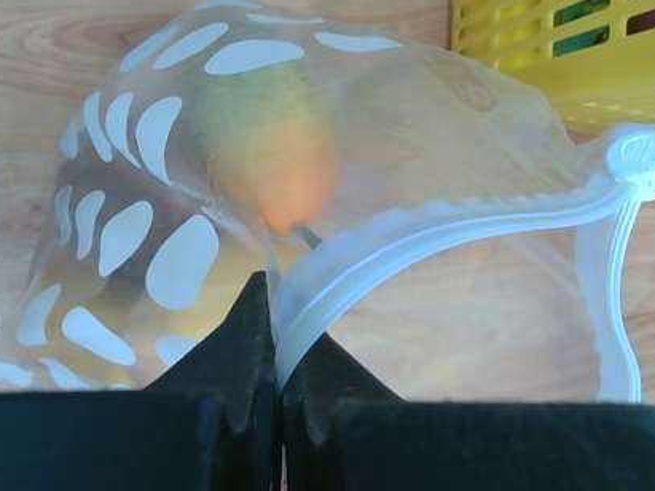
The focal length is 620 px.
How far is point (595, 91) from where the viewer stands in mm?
278

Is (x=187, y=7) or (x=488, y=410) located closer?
(x=488, y=410)

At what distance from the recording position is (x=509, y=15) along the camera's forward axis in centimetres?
34.3

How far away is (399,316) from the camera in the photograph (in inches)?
16.33

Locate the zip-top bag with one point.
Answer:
(161, 230)

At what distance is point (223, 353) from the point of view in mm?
98

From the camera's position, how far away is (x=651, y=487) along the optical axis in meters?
0.034

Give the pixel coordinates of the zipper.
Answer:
[462,220]

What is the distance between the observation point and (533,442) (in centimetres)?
3.5

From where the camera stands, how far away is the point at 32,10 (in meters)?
0.327

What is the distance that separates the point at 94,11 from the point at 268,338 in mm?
302

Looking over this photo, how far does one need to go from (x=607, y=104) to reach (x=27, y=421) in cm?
31.5

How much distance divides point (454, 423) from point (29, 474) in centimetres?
2.3

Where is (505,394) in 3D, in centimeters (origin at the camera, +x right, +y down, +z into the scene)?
(12.3, 10.3, 44.7)

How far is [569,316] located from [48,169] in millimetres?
367

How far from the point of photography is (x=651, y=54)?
0.240 m

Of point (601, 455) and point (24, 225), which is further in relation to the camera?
point (24, 225)

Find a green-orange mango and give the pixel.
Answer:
(274,157)

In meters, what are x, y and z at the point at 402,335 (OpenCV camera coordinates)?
(0.048, 0.059, 0.416)
